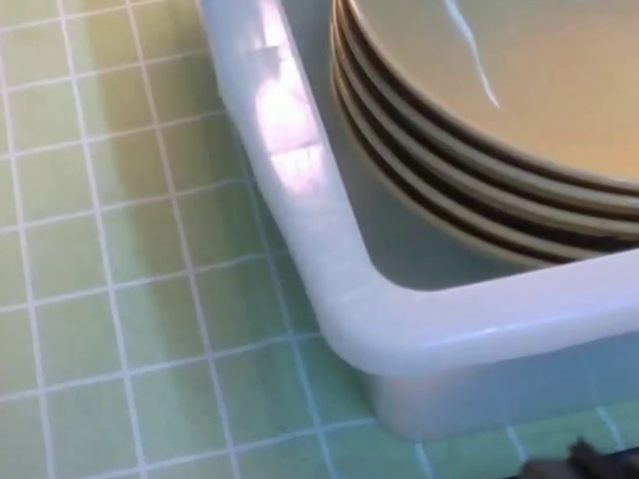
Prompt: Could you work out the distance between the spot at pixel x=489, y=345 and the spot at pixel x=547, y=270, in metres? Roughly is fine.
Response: 0.03

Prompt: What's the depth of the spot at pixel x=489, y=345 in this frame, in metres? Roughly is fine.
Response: 0.31

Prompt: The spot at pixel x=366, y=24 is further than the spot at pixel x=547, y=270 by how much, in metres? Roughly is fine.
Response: 0.06

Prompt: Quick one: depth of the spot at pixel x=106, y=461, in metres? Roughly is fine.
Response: 0.43

